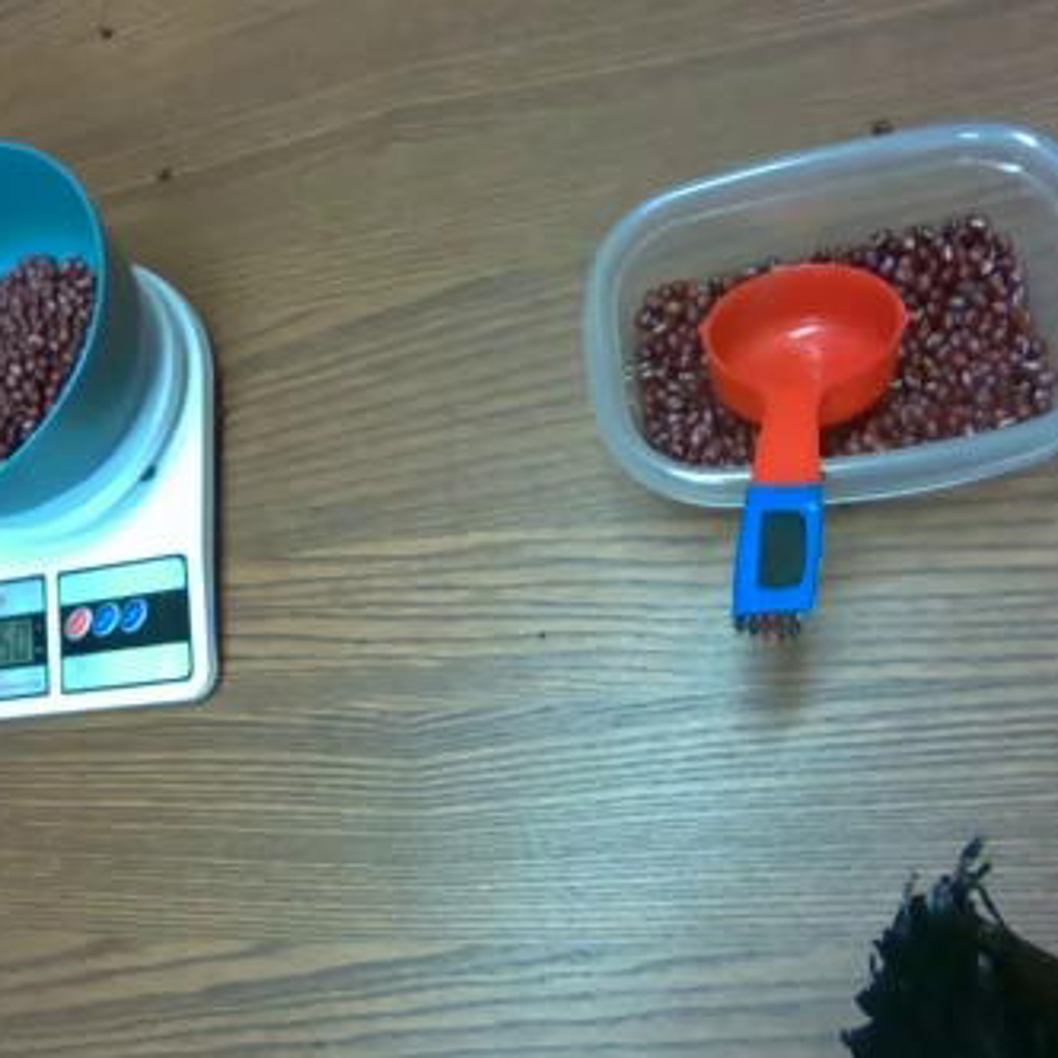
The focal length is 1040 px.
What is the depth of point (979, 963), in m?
0.080
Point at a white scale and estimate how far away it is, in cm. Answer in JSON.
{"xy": [68, 587], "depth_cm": 46.6}
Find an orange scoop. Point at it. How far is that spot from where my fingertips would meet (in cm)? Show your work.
Where the fingertips would meet: pixel (380, 945), depth ≈ 9.5 cm
Orange scoop: pixel (807, 329), depth ≈ 35.9 cm
Forward = object depth - fingertip depth = 35.9 - 9.5 = 26.4 cm
Right of the fingertips ≈ 14.8 cm
Down from the fingertips ≈ -11.7 cm
Distance = √(forward² + right² + down²) = √(26.4² + 14.8² + (-11.7)²) = 32.4 cm
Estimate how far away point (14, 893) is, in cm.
46.1
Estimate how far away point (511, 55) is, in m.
0.484
